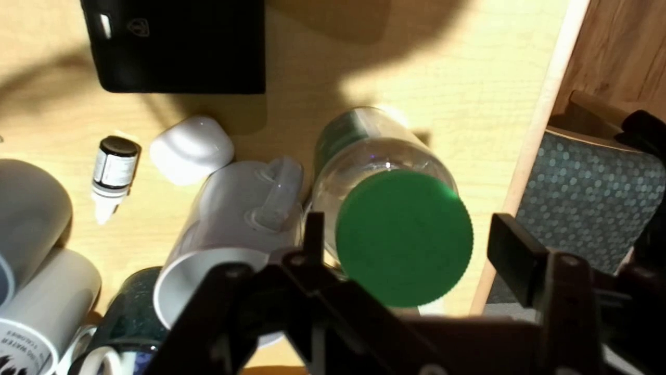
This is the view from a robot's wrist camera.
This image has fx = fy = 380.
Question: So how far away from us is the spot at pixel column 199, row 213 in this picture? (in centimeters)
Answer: Approximately 25.2 centimeters

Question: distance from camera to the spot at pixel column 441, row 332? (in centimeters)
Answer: Approximately 9.2 centimeters

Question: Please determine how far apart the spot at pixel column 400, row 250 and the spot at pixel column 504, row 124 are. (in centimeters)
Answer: Approximately 22.3 centimeters

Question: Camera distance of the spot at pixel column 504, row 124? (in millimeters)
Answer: Approximately 326 millimeters

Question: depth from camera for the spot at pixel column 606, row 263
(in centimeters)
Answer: Approximately 86.3 centimeters

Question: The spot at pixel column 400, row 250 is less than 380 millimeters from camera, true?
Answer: Yes

